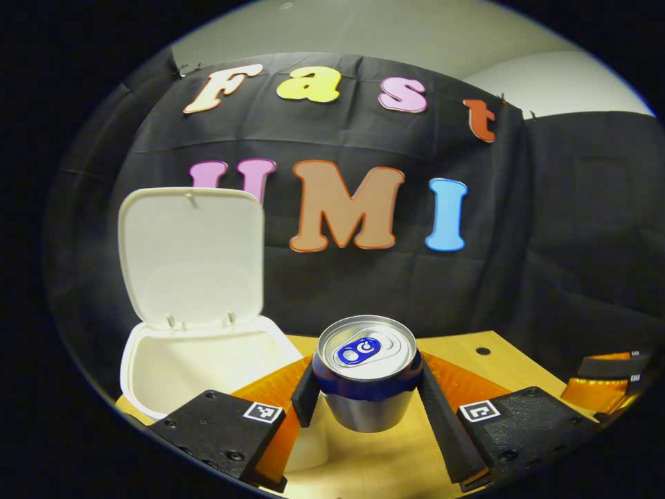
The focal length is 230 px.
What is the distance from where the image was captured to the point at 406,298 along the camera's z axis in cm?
71.4

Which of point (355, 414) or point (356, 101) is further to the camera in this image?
point (356, 101)

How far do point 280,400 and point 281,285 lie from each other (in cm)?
62.1

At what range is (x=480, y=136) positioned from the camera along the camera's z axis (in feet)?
1.97

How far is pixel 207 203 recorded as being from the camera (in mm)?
208

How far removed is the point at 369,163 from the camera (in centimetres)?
62.5

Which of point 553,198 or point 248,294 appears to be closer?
point 248,294

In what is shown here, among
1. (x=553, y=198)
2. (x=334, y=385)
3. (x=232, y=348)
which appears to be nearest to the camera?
(x=334, y=385)

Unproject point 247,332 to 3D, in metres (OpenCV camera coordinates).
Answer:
(-0.122, 0.127, 0.268)

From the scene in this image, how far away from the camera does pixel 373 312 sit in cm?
71.9

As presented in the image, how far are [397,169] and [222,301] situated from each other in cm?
63.1

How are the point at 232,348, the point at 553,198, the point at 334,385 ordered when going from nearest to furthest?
1. the point at 334,385
2. the point at 232,348
3. the point at 553,198

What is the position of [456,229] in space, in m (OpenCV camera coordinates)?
(0.426, -0.083, 0.672)

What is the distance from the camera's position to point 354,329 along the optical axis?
120 millimetres

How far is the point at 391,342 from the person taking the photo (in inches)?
4.22

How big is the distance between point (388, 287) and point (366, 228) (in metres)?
0.24

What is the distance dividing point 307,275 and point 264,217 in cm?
23.8

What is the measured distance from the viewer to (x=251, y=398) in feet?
0.25

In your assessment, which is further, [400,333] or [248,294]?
[248,294]

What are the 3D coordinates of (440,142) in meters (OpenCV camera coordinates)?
(0.359, -0.434, 0.615)

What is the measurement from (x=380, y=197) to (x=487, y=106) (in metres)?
0.73

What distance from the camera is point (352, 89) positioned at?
22.86 inches

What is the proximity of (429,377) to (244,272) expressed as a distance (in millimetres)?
238
